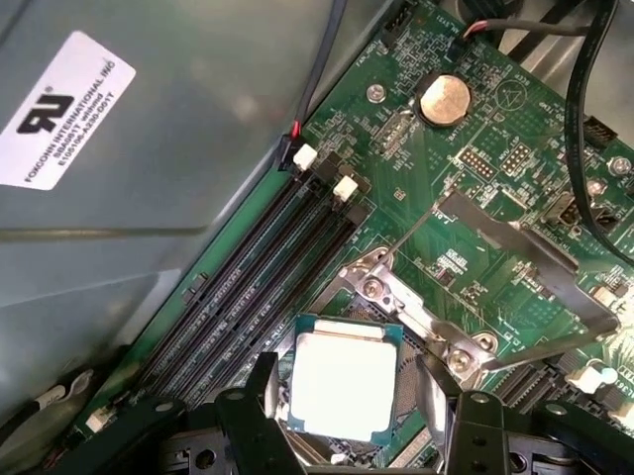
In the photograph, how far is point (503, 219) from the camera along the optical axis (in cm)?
16.0

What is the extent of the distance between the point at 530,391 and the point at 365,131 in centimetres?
12.8

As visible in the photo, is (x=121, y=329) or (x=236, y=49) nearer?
(x=236, y=49)

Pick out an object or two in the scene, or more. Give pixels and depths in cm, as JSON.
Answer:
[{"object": "cpu", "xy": [342, 381], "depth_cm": 16.2}, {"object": "motherboard socket", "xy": [396, 297], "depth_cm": 15.9}]

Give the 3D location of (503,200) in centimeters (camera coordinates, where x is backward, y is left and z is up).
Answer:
(-15.9, -7.7, 1.7)

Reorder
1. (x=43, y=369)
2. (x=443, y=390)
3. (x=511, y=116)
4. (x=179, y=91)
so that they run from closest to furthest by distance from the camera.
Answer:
(x=179, y=91), (x=443, y=390), (x=43, y=369), (x=511, y=116)

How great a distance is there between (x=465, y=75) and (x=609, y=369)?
129 millimetres

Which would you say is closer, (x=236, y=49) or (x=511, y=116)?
(x=236, y=49)

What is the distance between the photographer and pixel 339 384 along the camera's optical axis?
0.534 feet

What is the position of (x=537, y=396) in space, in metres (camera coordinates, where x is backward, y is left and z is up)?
(-0.156, -0.089, -0.062)

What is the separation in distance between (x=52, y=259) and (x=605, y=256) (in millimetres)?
190

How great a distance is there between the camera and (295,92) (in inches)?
5.73

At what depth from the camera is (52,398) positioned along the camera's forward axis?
0.518ft

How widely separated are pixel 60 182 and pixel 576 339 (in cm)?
14.3

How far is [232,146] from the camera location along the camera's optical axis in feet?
0.44

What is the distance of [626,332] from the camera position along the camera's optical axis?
15.4cm

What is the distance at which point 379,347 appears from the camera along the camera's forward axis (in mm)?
160

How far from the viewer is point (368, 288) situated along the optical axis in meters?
0.16
